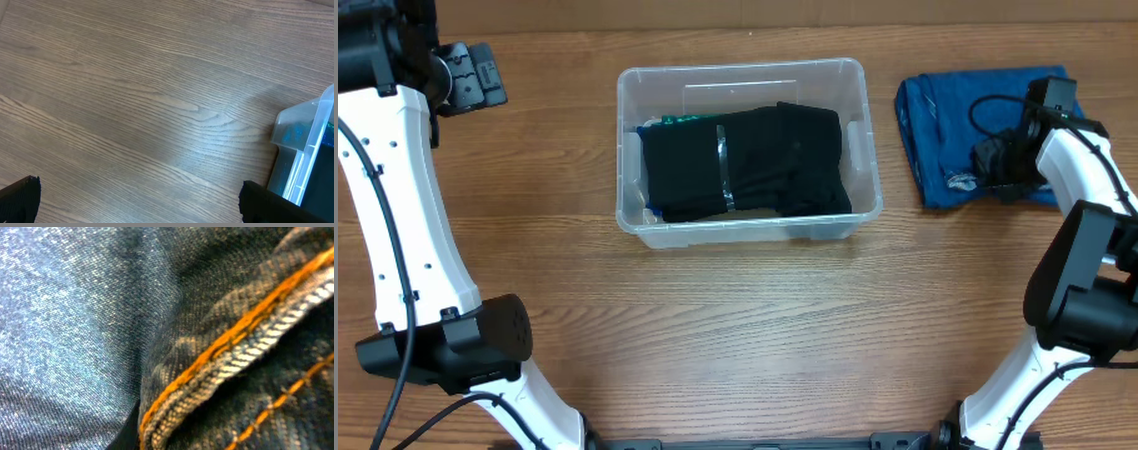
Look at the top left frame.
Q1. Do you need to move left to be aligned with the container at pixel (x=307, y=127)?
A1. No.

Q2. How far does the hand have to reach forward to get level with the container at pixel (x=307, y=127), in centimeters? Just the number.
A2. 16.2

